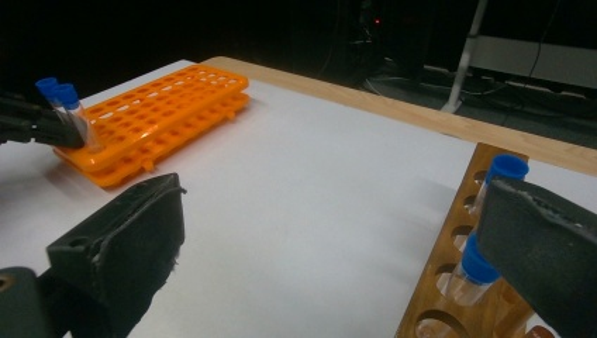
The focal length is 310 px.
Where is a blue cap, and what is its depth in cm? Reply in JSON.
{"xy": [482, 273], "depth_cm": 11.9}
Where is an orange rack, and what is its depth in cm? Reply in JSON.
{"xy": [145, 123], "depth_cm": 36.0}
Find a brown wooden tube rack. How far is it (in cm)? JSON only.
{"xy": [470, 320], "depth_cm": 13.6}
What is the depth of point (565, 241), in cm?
6.1
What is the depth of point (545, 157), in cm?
38.4
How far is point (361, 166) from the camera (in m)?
0.35
